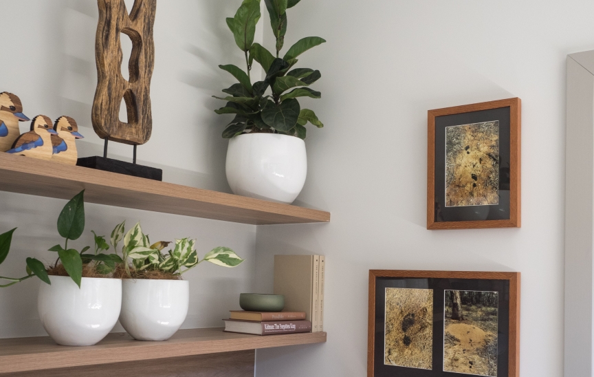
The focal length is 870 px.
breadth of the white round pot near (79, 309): 0.17m
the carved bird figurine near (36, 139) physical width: 0.09m
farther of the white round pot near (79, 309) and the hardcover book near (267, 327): The hardcover book
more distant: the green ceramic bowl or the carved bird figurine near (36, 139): The green ceramic bowl
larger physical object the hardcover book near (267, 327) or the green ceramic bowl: The hardcover book
